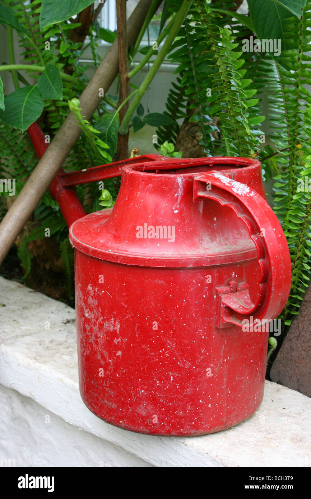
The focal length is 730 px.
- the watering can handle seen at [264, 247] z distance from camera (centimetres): 75.6
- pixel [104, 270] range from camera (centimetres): 84.0
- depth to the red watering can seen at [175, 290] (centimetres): 80.9
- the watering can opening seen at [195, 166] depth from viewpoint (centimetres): 91.0
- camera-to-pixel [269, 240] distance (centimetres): 75.2
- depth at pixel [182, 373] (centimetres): 82.8
